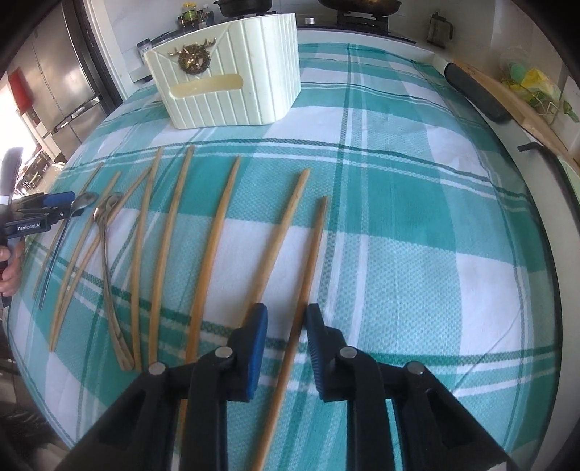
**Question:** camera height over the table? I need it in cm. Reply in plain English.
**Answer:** It's 12.8 cm up.

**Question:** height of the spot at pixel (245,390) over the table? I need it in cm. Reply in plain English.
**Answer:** It's 5.4 cm up.

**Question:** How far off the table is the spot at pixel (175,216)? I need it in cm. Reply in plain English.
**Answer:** It's 0.0 cm up.

